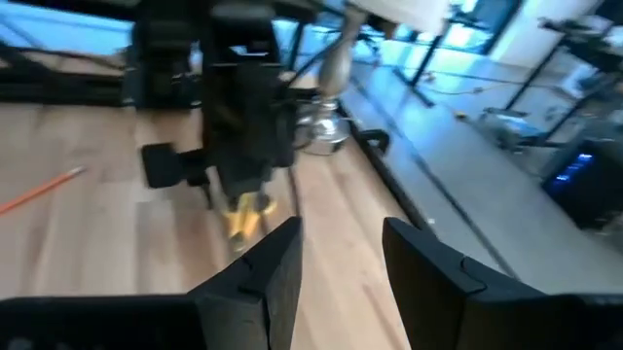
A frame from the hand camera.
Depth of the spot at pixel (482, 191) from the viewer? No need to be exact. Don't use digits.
Two hundred forty centimetres.
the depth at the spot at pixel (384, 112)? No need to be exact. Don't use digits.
Two hundred eighty-seven centimetres.
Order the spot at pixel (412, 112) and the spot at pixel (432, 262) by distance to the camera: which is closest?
The spot at pixel (432, 262).
